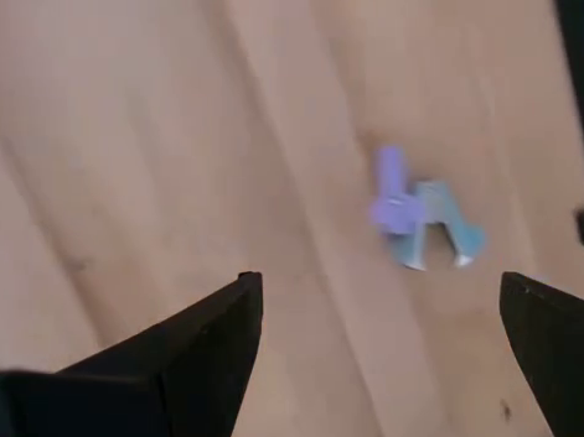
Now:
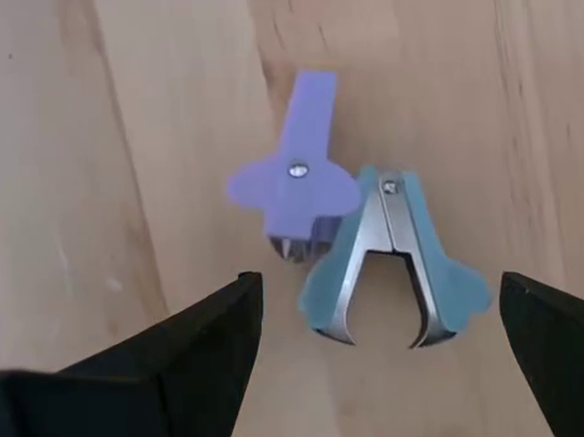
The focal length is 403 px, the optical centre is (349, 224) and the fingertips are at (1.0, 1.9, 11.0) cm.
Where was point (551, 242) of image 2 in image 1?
[515, 204]
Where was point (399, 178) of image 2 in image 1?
[435, 185]
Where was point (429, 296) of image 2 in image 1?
[457, 241]
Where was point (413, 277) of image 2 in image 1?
[446, 232]
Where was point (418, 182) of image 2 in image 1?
[444, 185]
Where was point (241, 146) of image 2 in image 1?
[351, 180]
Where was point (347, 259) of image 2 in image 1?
[416, 230]
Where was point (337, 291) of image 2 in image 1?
[414, 247]
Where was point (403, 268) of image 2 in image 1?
[435, 228]
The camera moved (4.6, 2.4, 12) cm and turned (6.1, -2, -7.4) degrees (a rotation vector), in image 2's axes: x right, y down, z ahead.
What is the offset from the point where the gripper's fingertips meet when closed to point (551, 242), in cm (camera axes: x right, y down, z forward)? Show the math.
In image 1: (515, 204)
Lens distortion: small
With the camera's turn undone = (515, 204) rotated by (-6.1, 2, 7.4) degrees = (531, 270)
Disparity in y = 270 - 242 = 28 px
Pixels from centre = 270 - 224 = 46 px
Depth = (focal length * move down - pixels from centre * move ahead) / disparity = (403 * 2.4 - 46 * 12) / 28 = (967.2 - 552) / 28 = 415.2 / 28 = 14.8 cm
Right of the camera = (x - centre x) * depth / focal length = (551 - 349) * 14.8 / 403 = 7.4 cm
Down from the camera = (y - centre y) * depth / focal length = (242 - 224) * 14.8 / 403 = 0.7 cm
From the fingertips = (right, down, depth) - fingertips = (7.4, 0.7, 14.8) - (1.0, 1.9, 11.0) = (6.4, -1.2, 3.8) cm
If I closed now, would that point be between the fingertips? no
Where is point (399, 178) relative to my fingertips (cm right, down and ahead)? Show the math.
In image 1: (435, 185)
Lens distortion: small
With the camera's turn undone = (435, 185) rotated by (-6.1, 2, 7.4) degrees = (451, 240)
Disparity in y = 240 - 178 = 62 px
Pixels from centre = 240 - 224 = 16 px
Depth = (focal length * move down - pixels from centre * move ahead) / disparity = (403 * 2.4 - 16 * 12) / 62 = (967.2 - 192) / 62 = 775.2 / 62 = 12.5 cm
Right of the camera = (x - centre x) * depth / focal length = (399 - 349) * 12.5 / 403 = 1.6 cm
Down from the camera = (y - centre y) * depth / focal length = (178 - 224) * 12.5 / 403 = -1.4 cm
From the fingertips = (right, down, depth) - fingertips = (1.6, -1.4, 12.5) - (1.0, 1.9, 11.0) = (0.6, -3.3, 1.5) cm
If I closed now, would that point be between the fingertips? no
